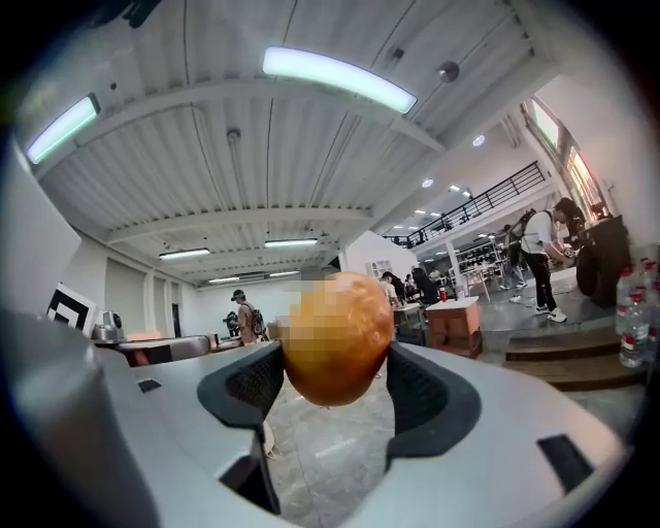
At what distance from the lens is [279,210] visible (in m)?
2.627

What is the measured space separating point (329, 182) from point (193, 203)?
2.131 meters

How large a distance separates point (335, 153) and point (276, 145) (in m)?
0.734

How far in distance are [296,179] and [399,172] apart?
170.7cm

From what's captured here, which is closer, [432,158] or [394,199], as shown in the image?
[432,158]

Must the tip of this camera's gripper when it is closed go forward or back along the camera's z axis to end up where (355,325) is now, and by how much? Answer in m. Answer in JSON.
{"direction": "back", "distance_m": 0.032}

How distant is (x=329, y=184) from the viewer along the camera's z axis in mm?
2326

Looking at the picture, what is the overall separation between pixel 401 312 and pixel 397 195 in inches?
85.29

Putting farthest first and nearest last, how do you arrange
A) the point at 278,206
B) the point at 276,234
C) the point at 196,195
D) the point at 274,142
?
the point at 276,234, the point at 278,206, the point at 196,195, the point at 274,142

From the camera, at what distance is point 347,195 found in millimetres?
2729

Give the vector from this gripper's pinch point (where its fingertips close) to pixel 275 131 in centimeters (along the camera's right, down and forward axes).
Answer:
(-56.7, -144.0, 116.2)

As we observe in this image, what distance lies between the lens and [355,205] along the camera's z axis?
3141mm

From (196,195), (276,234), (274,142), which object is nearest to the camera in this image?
(274,142)

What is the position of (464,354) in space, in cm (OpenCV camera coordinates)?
(180.2, 120.2, 155.9)

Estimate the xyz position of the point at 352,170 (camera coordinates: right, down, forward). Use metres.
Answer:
(0.310, -1.422, 2.117)

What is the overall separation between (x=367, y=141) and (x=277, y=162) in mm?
1149

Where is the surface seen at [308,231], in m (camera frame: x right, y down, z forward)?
(-0.569, -0.859, 3.854)

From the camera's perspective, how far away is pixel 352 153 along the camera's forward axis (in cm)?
178.1

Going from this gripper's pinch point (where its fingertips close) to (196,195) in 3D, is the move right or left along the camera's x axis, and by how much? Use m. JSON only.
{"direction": "left", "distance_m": 1.896}

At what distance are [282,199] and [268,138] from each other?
1147 mm

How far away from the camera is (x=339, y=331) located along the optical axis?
0.073 m

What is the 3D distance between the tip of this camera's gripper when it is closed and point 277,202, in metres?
2.784

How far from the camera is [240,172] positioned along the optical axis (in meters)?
1.645

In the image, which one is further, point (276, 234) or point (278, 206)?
point (276, 234)

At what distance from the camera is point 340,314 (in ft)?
0.253

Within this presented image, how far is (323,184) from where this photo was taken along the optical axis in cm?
229.8

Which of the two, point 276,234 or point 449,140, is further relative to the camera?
point 276,234
